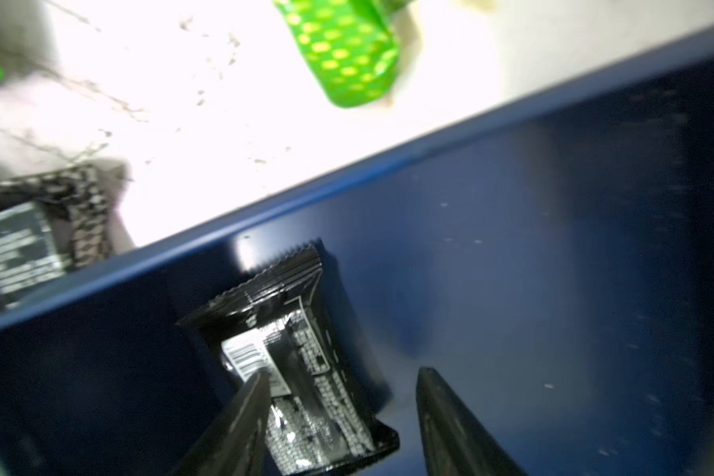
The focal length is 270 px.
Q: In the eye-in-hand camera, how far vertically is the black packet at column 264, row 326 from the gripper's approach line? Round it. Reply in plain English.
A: Approximately 1 inch up.
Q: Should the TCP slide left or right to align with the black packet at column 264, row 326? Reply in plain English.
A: Should be left.
